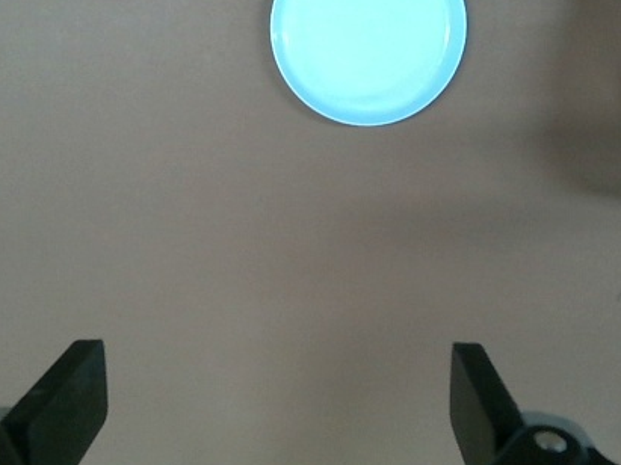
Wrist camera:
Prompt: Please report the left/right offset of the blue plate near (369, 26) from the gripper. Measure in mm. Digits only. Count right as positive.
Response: +63

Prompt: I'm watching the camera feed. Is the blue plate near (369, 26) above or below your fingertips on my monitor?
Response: above

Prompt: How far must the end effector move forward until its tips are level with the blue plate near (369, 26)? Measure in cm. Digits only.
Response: 41.9

